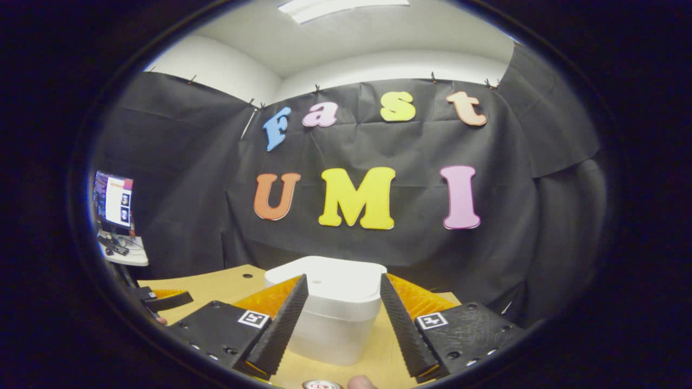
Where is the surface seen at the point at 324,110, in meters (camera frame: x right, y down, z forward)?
(-0.150, -0.637, 0.917)

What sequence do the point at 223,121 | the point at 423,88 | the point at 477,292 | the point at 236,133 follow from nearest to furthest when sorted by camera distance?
1. the point at 477,292
2. the point at 423,88
3. the point at 223,121
4. the point at 236,133

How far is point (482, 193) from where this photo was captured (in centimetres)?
56.1

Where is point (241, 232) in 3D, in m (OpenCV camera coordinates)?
(-0.691, 0.223, 0.942)

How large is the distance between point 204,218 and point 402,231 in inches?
46.79

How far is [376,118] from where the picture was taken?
0.800m

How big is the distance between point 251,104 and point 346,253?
62.14 inches

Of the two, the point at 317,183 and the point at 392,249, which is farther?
the point at 317,183

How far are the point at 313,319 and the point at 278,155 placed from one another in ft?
3.296

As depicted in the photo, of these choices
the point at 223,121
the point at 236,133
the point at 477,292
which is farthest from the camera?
the point at 236,133

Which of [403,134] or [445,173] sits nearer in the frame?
[445,173]

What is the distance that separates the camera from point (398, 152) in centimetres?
74.6

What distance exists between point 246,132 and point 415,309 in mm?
1537

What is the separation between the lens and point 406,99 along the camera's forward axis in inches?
29.67

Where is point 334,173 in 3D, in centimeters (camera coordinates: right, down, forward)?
(-6.8, -15.6, 81.9)

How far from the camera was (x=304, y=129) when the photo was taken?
0.944 meters

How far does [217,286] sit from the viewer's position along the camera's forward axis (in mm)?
516

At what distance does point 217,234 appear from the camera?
0.920 meters

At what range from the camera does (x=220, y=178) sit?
37.94 inches

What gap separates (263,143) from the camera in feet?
3.426

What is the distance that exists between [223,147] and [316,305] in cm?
131.9

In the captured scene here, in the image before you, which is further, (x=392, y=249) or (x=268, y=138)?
(x=268, y=138)

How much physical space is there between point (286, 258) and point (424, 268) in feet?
2.254
